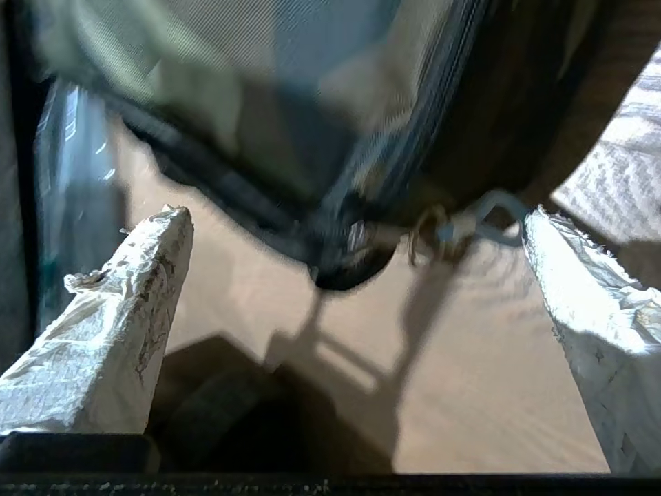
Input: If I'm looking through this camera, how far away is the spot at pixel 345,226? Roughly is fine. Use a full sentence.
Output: The camera sees the spot at pixel 345,226 at a depth of 19 centimetres.
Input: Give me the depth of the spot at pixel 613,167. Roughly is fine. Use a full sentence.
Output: The camera's distance to the spot at pixel 613,167 comes out to 27 centimetres.
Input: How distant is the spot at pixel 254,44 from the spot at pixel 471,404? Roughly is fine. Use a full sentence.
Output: The distance separating the spot at pixel 471,404 and the spot at pixel 254,44 is roughly 30 centimetres.
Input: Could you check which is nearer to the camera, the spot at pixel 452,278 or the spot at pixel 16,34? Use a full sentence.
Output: From the camera's viewpoint, the closer of the spot at pixel 452,278 and the spot at pixel 16,34 is the spot at pixel 452,278.
